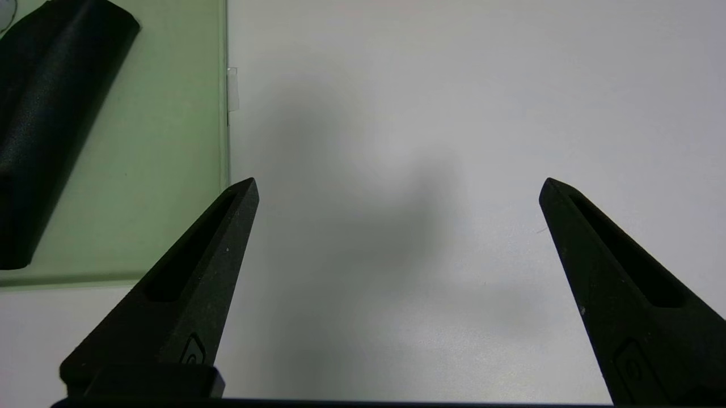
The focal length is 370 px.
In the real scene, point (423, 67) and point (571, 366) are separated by 204mm, point to point.
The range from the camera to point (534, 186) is 226mm.
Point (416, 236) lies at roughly 228mm from the camera.
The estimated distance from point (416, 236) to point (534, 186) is 79mm.
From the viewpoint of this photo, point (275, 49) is 252mm away.
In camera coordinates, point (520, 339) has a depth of 215mm.
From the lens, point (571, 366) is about 211mm away.
